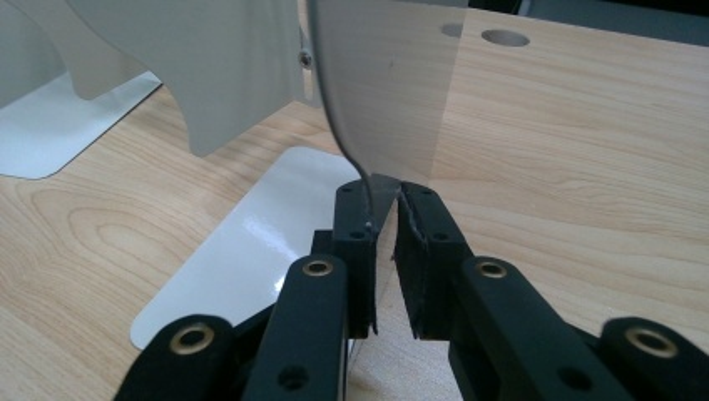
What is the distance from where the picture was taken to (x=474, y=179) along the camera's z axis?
0.212 metres

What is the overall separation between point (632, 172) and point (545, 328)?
0.222 meters

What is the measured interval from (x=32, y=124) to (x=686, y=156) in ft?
1.419

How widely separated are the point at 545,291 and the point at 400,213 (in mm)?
95

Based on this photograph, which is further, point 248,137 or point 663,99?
point 663,99

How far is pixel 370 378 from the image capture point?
129mm

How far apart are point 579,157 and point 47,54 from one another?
39.3 cm

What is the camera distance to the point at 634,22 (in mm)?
1421

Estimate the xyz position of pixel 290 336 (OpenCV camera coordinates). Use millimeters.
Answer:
(-10, 21, 55)

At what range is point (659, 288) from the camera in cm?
16.1

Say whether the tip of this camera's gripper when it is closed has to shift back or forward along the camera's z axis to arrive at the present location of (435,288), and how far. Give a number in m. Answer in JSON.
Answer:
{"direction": "back", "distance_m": 0.035}

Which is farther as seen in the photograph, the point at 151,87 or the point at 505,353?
the point at 151,87

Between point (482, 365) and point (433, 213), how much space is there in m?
0.037

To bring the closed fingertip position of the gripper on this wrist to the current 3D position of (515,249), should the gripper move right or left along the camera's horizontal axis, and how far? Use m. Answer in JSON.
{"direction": "right", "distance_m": 0.069}

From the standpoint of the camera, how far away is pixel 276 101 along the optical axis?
24.7 cm

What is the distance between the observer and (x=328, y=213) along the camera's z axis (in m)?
0.189

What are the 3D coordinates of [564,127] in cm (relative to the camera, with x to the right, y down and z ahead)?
(15.0, -5.2, 25.7)

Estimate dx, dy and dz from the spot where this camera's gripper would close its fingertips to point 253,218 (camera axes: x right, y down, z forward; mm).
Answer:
(-60, 2, 72)

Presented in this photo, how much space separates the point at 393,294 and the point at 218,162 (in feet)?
0.432

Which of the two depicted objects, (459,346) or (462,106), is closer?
(459,346)

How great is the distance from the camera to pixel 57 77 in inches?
11.37

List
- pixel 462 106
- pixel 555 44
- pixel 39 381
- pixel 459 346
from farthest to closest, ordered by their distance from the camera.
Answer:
pixel 555 44
pixel 462 106
pixel 39 381
pixel 459 346

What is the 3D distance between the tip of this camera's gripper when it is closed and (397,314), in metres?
0.054

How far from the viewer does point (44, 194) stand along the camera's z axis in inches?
7.56

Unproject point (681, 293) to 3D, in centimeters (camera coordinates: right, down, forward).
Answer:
(14.5, 4.1, 16.0)

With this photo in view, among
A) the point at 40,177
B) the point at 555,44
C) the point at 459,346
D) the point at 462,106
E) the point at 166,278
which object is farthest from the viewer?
the point at 555,44

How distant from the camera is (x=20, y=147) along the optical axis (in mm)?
221
